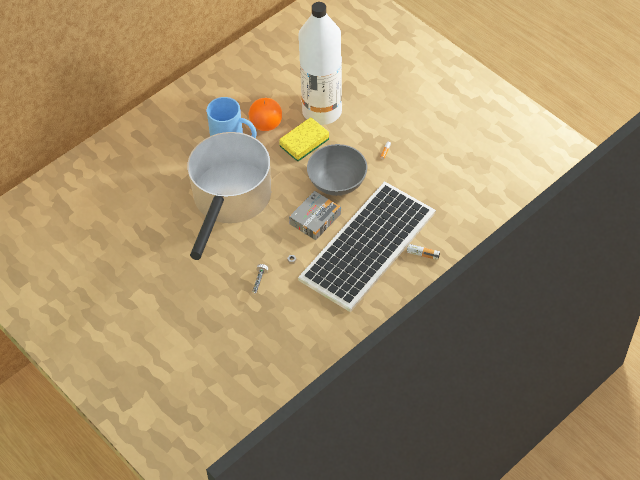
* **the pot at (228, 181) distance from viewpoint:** 2.7 metres.
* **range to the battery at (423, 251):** 2.6 metres.
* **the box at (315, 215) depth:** 2.6 metres.
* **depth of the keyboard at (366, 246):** 2.6 metres.
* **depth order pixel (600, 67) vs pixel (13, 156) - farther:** Pixel (600, 67).
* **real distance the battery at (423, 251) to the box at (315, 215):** 0.2 metres.
